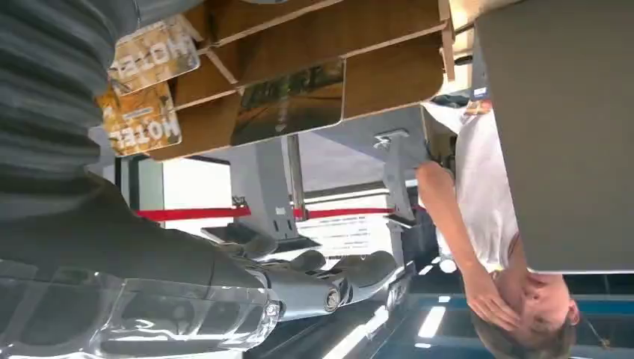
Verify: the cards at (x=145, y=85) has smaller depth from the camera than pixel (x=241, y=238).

yes

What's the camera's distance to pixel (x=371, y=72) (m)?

0.177m

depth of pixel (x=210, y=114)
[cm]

20.6cm

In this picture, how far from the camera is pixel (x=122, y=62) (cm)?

15.6cm

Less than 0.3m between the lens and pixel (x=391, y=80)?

yes

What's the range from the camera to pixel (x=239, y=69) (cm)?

16.8cm

